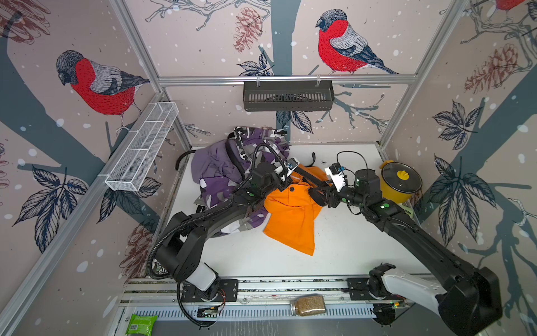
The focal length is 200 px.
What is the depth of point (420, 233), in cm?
49.5
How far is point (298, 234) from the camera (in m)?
0.88
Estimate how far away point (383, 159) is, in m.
1.19
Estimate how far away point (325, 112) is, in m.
1.13
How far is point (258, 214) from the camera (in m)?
0.93
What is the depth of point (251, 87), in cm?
94.6
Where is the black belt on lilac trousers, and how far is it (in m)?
(178, 161), 1.163 m
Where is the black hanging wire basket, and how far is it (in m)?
(258, 96), 0.958 m
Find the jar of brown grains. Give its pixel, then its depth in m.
(311, 303), 0.681 m
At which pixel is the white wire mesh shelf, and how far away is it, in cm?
(155, 123), 89.1 cm
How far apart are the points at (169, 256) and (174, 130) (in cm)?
85.3
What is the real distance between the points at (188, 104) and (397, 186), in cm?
109.3
